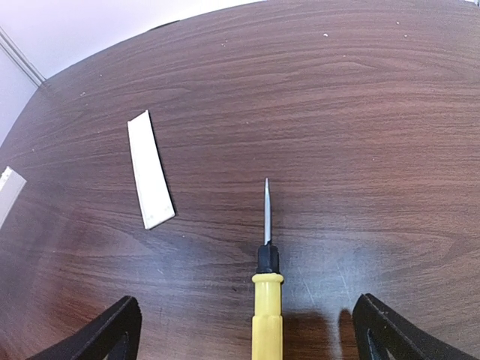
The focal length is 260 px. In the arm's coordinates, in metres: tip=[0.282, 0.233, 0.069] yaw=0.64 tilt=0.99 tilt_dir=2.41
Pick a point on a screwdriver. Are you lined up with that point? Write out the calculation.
Screwdriver: pixel (267, 322)
Where the gripper would land if lowered straight down: (271, 315)
Offset right in the picture ≈ -0.002 m
Offset up in the picture ≈ -0.005 m
Picture right, in the arm's axes = (cos(yaw), sin(yaw)) = (cos(0.64), sin(0.64)) = (0.802, 0.597)
Picture up, in the arm's axes = (-sin(yaw), cos(yaw)) = (-0.597, 0.802)
Move = offset right * picture right + offset up * picture up = -0.002 * (0.802, 0.597) + (-0.005) * (-0.597, 0.802) = (0.001, -0.005) m
Goal = tip + move = (0.282, 0.233) + (0.001, -0.005) = (0.283, 0.228) m
Distance to move = sqrt(0.001^2 + (-0.005)^2) = 0.005 m
Lined up (within 0.02 m)? 0.005 < 0.02, so yes
